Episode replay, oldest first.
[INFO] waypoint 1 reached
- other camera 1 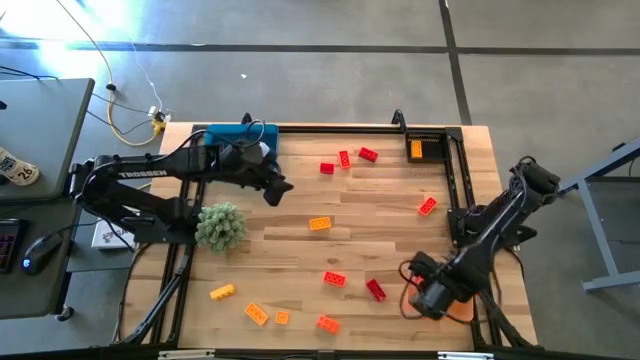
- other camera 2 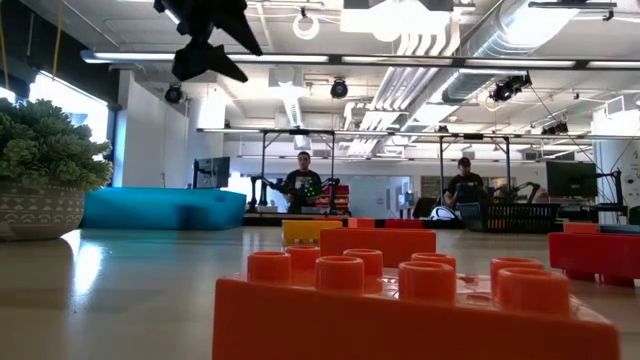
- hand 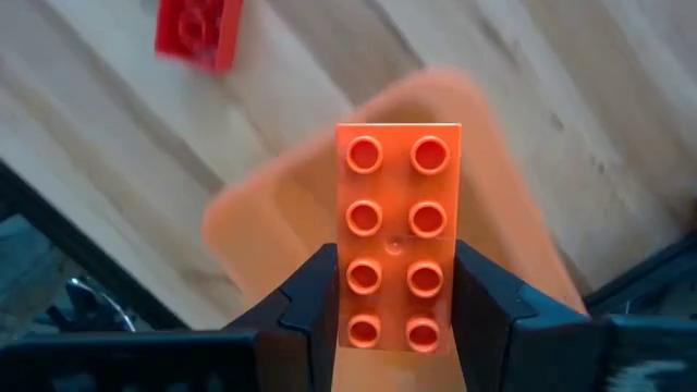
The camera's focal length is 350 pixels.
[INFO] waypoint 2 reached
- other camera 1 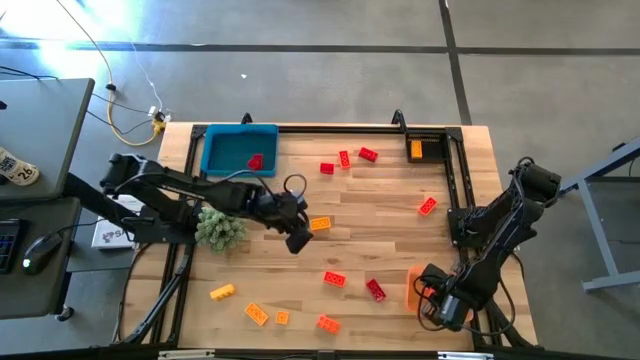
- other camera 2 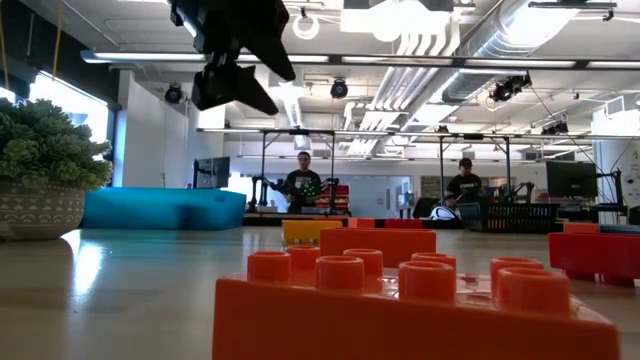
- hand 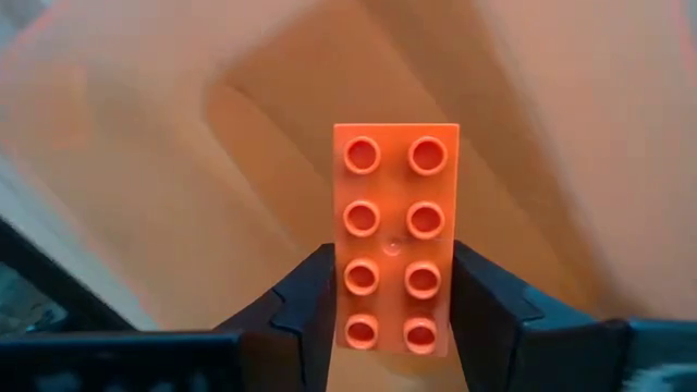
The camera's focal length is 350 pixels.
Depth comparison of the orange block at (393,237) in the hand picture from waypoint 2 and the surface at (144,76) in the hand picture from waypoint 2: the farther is the surface at (144,76) in the hand picture from waypoint 2.
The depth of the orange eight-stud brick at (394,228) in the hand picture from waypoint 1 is 89 millimetres.
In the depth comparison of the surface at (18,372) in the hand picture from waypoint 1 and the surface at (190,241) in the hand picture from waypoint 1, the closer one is the surface at (18,372) in the hand picture from waypoint 1.
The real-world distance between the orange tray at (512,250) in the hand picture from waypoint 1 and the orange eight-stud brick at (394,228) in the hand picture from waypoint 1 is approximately 160 millimetres.
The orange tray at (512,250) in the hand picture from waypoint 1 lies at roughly 220 millimetres from the camera.
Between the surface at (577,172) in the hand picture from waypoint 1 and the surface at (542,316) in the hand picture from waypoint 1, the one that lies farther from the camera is the surface at (577,172) in the hand picture from waypoint 1.
